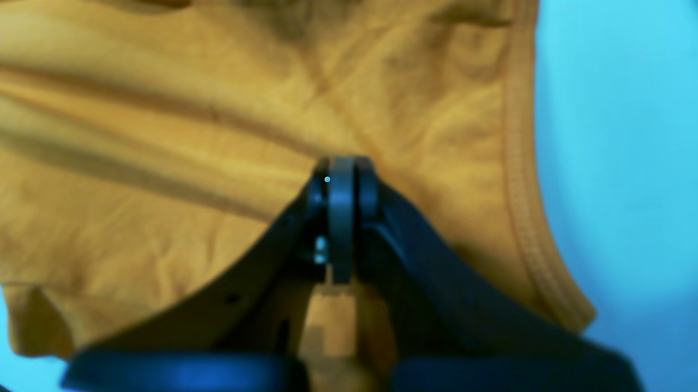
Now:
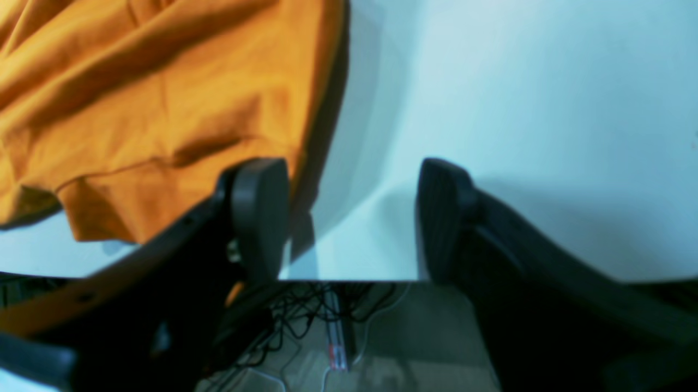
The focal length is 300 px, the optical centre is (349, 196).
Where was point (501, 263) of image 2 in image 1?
on the gripper
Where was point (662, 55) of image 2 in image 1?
out of view
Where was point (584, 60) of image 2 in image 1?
out of view
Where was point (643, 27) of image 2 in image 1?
out of view
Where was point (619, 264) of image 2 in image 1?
out of view
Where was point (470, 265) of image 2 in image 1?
on the gripper
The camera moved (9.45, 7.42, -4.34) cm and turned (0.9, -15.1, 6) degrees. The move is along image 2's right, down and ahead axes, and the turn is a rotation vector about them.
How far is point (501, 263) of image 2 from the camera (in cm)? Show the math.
In image 1: it moves with the camera, so can't triangulate
Depth ≈ 6.8 cm
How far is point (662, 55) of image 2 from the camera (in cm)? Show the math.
In image 1: out of view, so can't triangulate
Depth ≈ 11.1 cm
